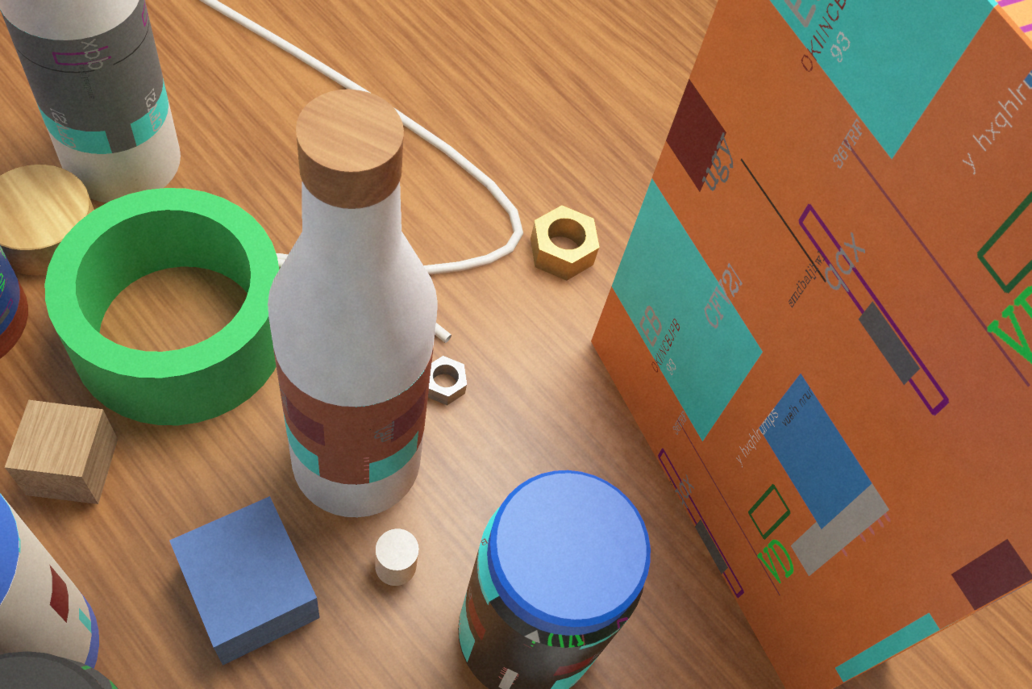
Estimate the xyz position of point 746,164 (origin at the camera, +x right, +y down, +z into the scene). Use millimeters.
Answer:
(79, -62, 362)

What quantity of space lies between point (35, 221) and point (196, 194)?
0.08 meters

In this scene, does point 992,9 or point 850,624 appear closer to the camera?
point 992,9

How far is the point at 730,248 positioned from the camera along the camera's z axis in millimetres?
388

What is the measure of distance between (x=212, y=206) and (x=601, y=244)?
0.20 metres

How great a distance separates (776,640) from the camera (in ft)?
1.51

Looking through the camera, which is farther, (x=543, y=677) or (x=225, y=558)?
(x=225, y=558)

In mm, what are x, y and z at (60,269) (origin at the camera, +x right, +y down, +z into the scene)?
(-203, -34, 471)

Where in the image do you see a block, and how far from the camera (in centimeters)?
(246,579), 43.0 centimeters

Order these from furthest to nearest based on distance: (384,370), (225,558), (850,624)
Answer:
(225,558) → (850,624) → (384,370)

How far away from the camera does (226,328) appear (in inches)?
18.36

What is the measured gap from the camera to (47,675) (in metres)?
0.32

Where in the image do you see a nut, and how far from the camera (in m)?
(454, 372), 0.518 m

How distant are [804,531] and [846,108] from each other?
17.4 centimetres

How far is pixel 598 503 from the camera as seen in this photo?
0.37 meters

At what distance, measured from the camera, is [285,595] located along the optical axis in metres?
0.43

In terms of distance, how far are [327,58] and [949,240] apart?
424 mm

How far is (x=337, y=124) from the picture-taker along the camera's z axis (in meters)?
0.30

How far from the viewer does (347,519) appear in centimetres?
48.0
